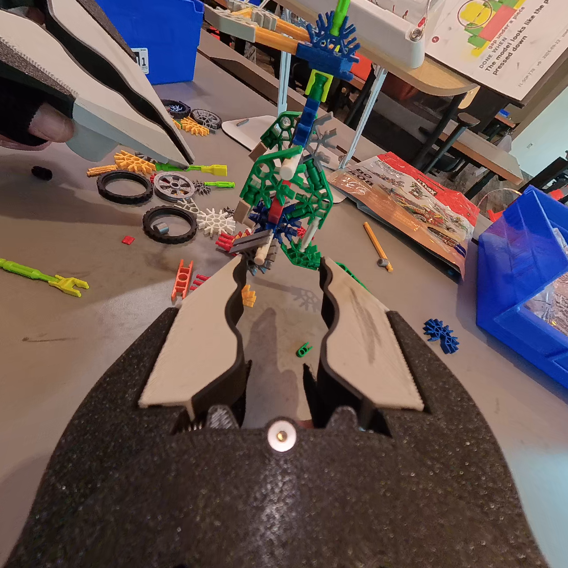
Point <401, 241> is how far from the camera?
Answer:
About 13.8 in
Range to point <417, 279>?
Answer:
About 12.0 in
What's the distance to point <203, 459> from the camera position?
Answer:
About 1.9 in
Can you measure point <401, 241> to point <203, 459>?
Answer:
About 14.6 in
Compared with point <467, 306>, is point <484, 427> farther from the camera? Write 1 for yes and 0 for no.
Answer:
0
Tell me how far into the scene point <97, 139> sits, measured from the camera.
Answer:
About 6.1 in
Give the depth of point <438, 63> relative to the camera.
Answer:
About 9.5 in
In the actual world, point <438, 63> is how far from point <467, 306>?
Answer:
About 10.7 in
